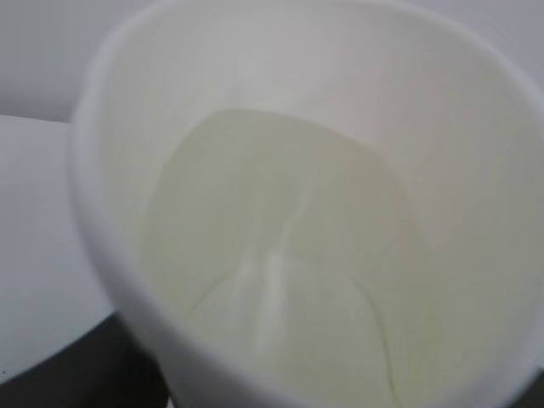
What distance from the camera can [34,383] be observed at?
67mm

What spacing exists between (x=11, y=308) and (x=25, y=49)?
0.156 metres

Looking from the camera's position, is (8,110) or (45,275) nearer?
(45,275)

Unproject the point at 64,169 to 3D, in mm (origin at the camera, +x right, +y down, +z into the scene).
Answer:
(-109, -11, 220)

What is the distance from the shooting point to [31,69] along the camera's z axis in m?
0.250

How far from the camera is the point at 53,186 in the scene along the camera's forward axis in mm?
209

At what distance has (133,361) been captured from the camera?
3.12 inches

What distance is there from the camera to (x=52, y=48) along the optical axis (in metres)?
0.239

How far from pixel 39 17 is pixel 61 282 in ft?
0.484

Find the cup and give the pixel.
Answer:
(289, 256)

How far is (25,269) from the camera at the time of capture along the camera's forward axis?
0.560 feet

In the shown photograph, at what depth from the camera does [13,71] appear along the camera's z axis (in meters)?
0.252

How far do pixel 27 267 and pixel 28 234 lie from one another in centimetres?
1.9

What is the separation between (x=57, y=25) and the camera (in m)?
0.229

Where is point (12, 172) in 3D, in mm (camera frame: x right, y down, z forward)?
(-131, -9, 214)

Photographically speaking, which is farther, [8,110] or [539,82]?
[8,110]

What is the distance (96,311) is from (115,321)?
0.082m

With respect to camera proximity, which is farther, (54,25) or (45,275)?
(54,25)
